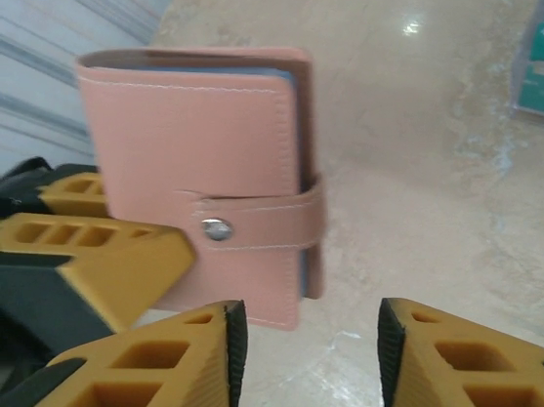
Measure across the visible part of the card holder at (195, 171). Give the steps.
True size ≈ 7.7 cm
Opposite edges: (106, 199), (319, 178)
Apparent size = √((319 − 106)² + (199 − 178)²) = 214 px
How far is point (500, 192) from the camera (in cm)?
26.1
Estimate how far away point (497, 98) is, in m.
0.279
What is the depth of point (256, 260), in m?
0.139
